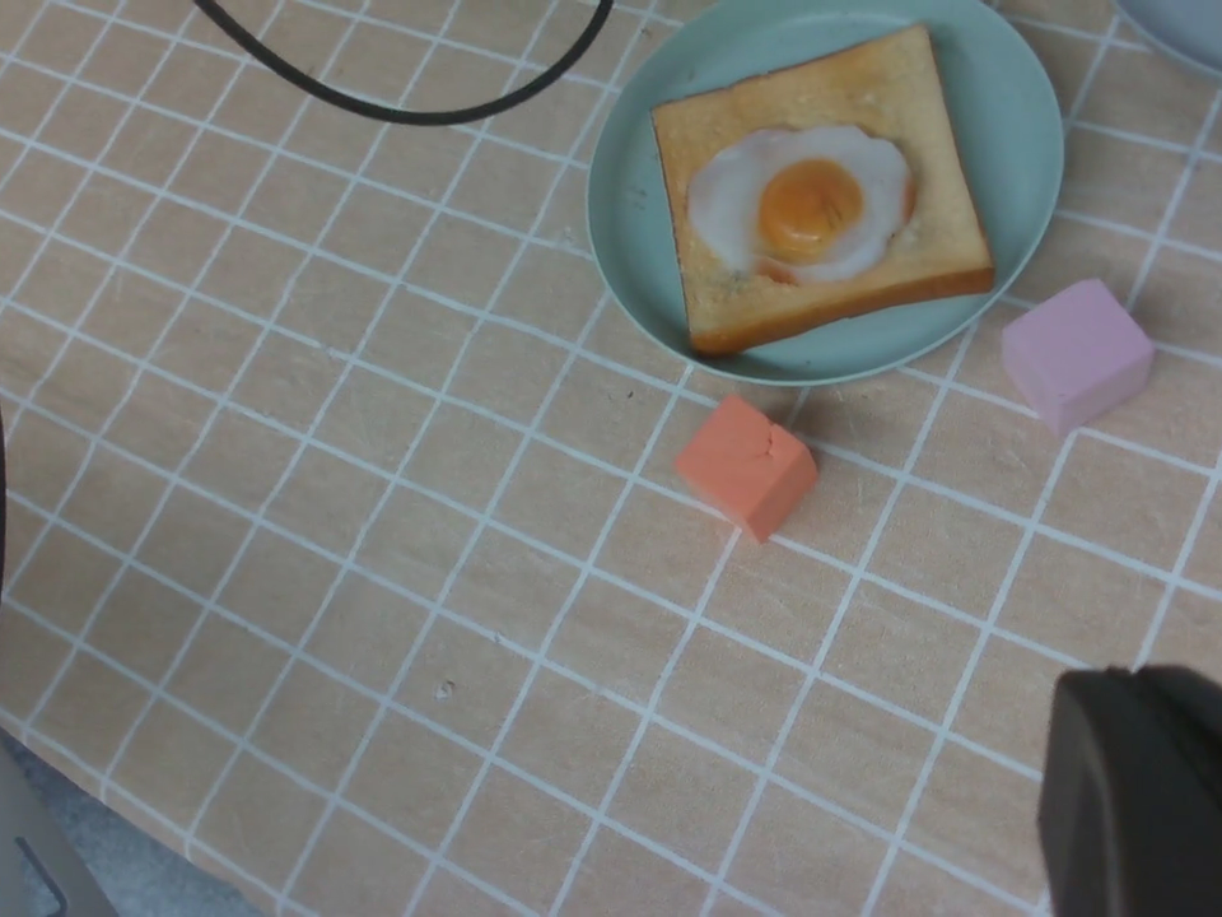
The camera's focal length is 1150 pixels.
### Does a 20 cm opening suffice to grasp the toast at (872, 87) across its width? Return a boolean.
true

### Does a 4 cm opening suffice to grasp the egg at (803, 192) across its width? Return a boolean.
false

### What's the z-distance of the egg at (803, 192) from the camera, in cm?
about 43.9 cm

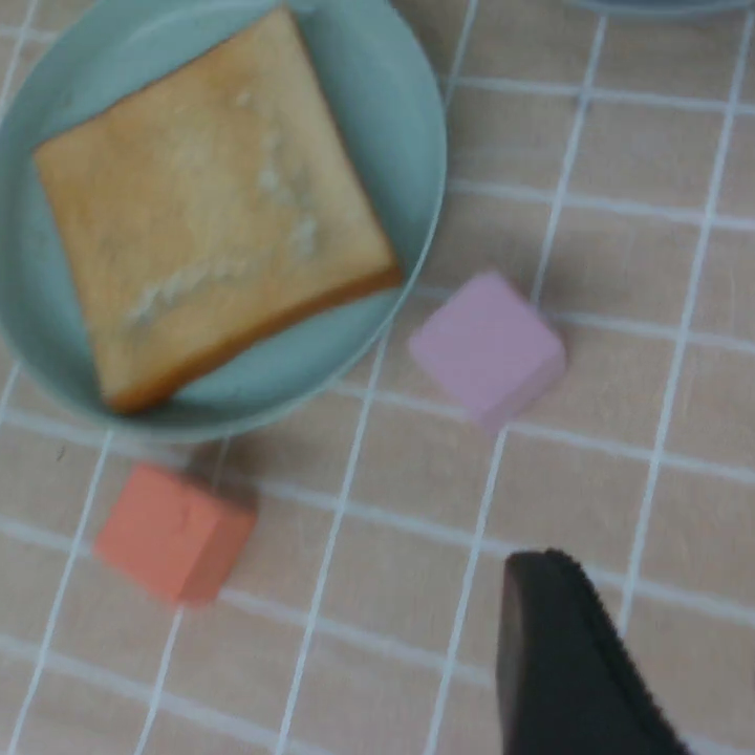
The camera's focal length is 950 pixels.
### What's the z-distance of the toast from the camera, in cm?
about 34.4 cm

